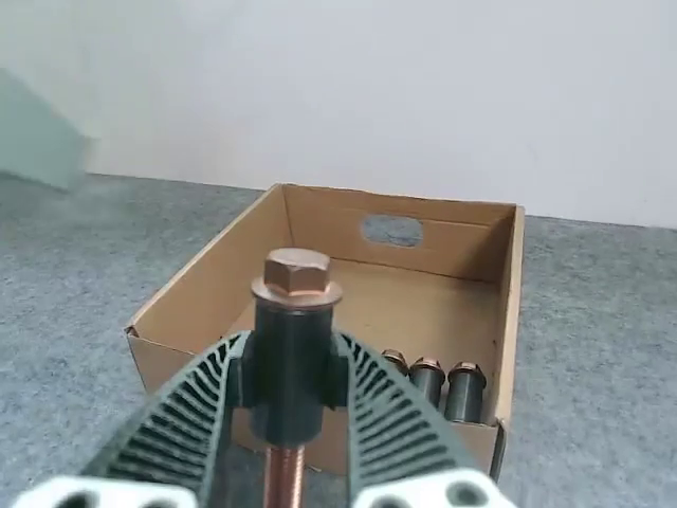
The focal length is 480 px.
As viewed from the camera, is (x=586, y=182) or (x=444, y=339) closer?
(x=444, y=339)

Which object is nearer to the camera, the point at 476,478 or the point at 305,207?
the point at 476,478

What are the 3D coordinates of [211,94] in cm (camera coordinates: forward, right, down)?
(49.4, -14.0, -16.5)

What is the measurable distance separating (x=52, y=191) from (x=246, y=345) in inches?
24.04

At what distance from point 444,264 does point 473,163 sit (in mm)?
129

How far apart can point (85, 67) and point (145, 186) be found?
14.6cm

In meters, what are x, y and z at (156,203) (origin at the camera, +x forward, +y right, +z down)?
(0.556, -0.222, -0.059)

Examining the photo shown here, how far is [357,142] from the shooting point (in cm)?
46.8

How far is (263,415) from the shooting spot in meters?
0.118

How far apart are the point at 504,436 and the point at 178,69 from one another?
464 mm

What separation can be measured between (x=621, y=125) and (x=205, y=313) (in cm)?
35.2

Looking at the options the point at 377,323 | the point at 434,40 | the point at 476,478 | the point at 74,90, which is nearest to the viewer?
the point at 476,478

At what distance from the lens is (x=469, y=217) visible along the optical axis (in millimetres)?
335

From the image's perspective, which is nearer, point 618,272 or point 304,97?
point 618,272

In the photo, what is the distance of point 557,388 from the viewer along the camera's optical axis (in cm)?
28.0

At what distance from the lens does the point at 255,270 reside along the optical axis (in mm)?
341

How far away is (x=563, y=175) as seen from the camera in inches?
16.57

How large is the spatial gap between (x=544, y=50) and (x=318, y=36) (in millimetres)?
191

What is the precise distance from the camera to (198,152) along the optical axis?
53.8 cm

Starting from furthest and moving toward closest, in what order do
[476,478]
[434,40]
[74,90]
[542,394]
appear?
[74,90] > [434,40] > [542,394] > [476,478]

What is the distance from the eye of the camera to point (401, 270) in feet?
1.269

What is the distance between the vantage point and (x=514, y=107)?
40.5cm

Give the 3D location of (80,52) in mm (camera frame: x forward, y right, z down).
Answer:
(519, -289, -219)
